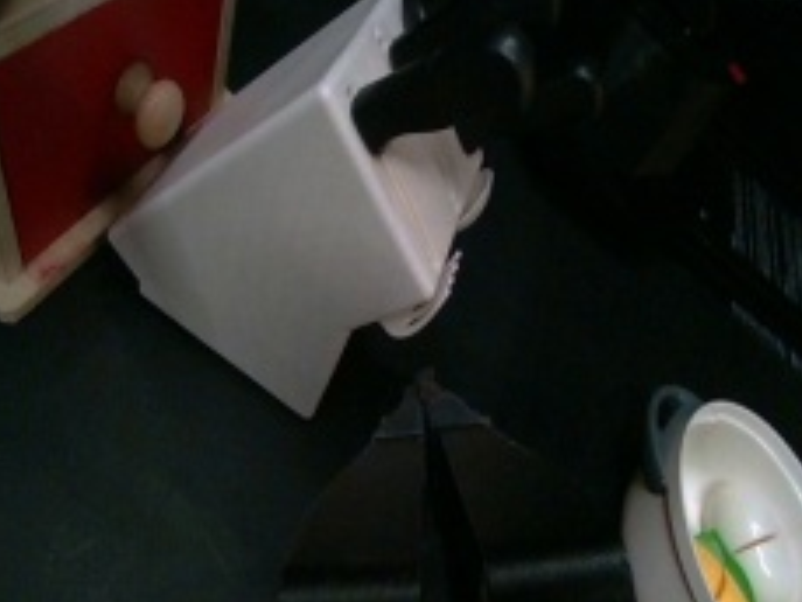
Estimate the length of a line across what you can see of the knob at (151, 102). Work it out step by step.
Physical size ~ 1.9 cm
Opposite edges: (135, 113), (176, 87)
Size in the image = sqrt((176 - 135)**2 + (113 - 87)**2) = 49 px
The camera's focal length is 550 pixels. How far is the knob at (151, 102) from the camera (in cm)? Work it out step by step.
Depth = focal length * physical size / size in the image = 550 * 1.9 / 49 = 21.3 cm
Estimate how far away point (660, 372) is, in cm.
37.7
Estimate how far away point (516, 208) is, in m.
0.380
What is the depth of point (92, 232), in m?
0.244
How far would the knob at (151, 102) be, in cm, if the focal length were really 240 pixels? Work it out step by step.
Depth = focal length * physical size / size in the image = 240 * 1.9 / 49 = 9.3 cm
